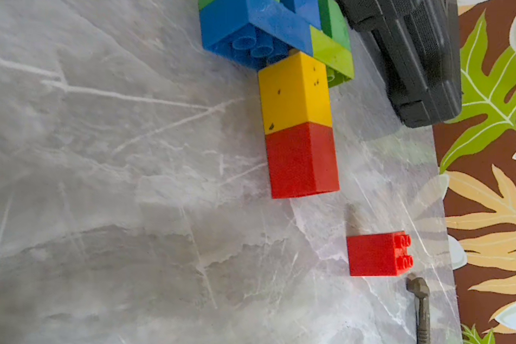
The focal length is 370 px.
Operator: What width must the gripper clear to close on the yellow brick seen at (292, 83)? Reply in plain English.
Robot: Side to side, the width of the yellow brick seen at (292, 83) is about 4.2 cm.
Operator: what's the real distance the yellow brick seen at (292, 83) to the blue brick seen at (249, 28)
Reply in plain English.
Robot: The distance of the yellow brick seen at (292, 83) from the blue brick seen at (249, 28) is about 4.1 cm.
Operator: What distance is the yellow brick seen at (292, 83) from the camera at? Reply in plain English.
Robot: The yellow brick seen at (292, 83) lies at roughly 21.6 cm from the camera.
